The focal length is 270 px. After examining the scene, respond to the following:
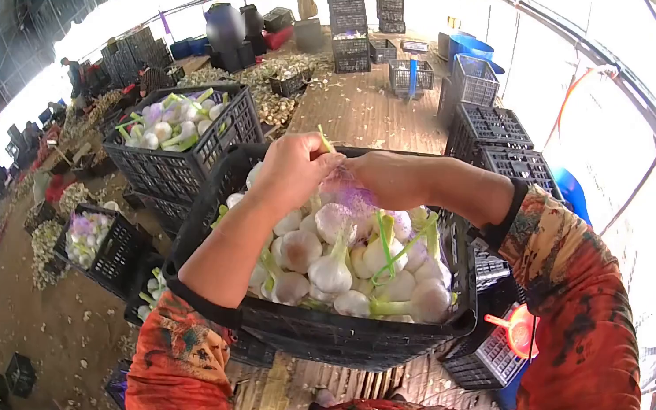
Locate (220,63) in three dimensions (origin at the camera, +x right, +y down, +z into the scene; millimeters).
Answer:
(-1833, -2498, 3994)

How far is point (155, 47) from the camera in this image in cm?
416.5

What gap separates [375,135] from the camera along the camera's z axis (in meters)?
2.329

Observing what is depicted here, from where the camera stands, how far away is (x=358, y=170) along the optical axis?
0.302m

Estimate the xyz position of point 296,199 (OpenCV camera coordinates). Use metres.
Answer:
(-0.032, -0.005, 0.270)

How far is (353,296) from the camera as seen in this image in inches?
13.25

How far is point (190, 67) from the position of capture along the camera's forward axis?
4.408m

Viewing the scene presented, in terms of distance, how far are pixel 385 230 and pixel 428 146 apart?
212.3cm

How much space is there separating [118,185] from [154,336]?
3.286 m

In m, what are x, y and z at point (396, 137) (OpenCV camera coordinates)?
(0.619, -0.602, 2.329)

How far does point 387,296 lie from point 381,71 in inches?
138.71

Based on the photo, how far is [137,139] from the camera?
61.6 centimetres

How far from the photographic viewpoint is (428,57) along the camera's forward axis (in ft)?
12.496

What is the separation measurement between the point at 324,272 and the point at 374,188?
0.388 ft

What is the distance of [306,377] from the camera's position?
121.9 centimetres

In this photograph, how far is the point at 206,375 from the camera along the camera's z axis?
186 millimetres
